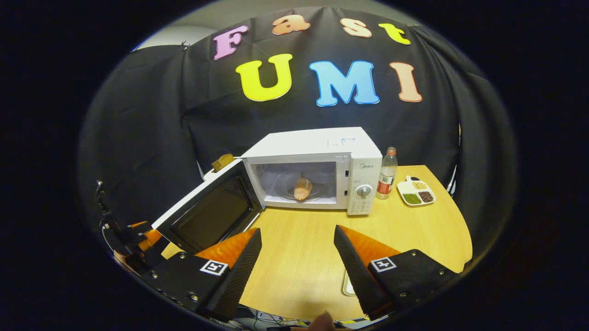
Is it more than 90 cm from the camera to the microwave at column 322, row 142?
No
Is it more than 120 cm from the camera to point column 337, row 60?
No
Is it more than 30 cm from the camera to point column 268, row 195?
Yes
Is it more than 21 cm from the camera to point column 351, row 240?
No
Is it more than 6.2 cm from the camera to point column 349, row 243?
Yes
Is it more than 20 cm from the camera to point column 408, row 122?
Yes
